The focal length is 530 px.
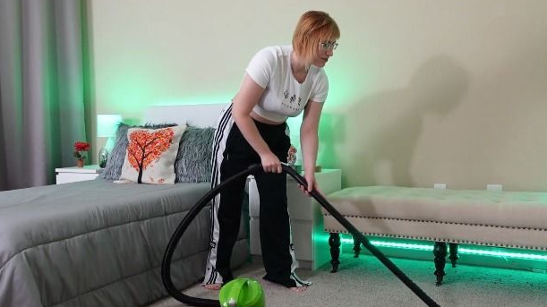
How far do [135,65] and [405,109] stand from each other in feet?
7.05

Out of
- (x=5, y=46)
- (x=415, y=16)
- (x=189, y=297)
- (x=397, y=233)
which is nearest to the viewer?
(x=189, y=297)

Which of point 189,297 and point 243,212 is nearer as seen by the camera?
point 189,297

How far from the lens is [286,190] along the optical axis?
2.65 metres

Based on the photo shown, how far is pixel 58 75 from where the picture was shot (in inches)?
165

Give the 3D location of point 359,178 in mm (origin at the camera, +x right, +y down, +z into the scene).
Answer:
(546, 160, 3348)

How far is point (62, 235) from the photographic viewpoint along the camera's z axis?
1929 mm

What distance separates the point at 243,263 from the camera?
9.83 ft

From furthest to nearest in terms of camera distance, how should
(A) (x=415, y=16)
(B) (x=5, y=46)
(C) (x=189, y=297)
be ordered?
(B) (x=5, y=46) > (A) (x=415, y=16) > (C) (x=189, y=297)

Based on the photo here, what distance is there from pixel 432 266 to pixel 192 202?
1.41 m

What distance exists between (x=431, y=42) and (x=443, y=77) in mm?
221

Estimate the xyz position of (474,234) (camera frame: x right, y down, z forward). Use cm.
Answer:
(94, 38, 247)

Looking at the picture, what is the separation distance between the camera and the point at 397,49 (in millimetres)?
3204

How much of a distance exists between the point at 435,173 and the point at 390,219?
2.12 feet

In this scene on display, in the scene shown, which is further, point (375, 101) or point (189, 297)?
point (375, 101)

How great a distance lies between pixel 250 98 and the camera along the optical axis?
2303mm

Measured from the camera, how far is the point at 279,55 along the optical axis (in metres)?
2.37

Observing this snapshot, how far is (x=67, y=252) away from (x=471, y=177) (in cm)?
222

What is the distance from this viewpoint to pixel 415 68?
315 centimetres

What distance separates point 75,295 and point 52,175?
2.35 metres

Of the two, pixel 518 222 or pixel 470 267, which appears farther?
pixel 470 267

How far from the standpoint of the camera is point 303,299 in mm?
2387

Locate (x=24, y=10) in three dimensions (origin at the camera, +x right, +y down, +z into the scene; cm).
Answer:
(-189, -108, 396)
